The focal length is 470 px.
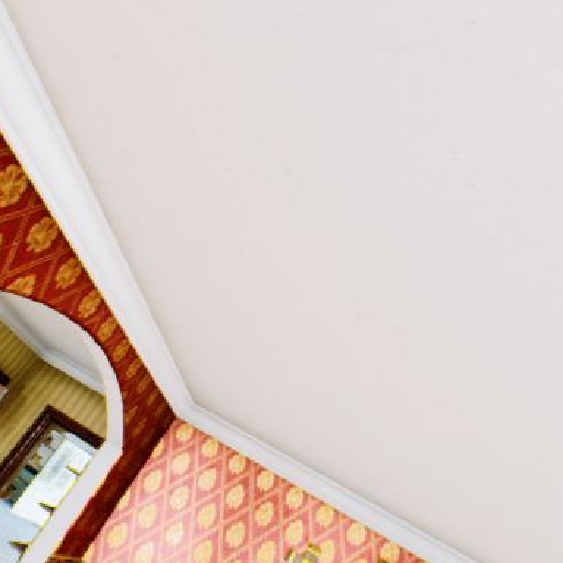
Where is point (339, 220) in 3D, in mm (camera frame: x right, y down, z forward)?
(203, -214, 1757)

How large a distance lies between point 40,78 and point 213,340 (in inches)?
77.7

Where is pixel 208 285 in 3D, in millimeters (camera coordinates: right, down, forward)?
(-430, 29, 2706)

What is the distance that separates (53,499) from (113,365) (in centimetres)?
1088

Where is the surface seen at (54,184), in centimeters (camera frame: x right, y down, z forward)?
(-116, -49, 236)

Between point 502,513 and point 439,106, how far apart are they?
298 cm

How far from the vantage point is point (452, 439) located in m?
2.67

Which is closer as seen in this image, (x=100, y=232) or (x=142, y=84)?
(x=142, y=84)

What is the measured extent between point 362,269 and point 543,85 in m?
0.91

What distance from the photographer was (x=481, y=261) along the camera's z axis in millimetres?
1580

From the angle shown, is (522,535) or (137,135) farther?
(522,535)

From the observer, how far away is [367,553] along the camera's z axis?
458cm

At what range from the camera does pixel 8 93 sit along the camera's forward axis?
6.42ft

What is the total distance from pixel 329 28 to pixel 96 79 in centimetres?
102

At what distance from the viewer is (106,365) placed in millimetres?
3726

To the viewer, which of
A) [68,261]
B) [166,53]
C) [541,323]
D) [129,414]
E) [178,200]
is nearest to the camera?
[166,53]

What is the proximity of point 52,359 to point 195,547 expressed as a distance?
4.52m

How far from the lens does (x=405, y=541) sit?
15.1 ft

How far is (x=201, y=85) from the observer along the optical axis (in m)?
1.59

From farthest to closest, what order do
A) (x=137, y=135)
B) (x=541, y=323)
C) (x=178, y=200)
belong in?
(x=178, y=200) > (x=137, y=135) > (x=541, y=323)

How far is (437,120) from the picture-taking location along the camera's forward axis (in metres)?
1.29

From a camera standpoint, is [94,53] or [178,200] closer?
[94,53]

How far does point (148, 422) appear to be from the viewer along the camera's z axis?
4687 millimetres
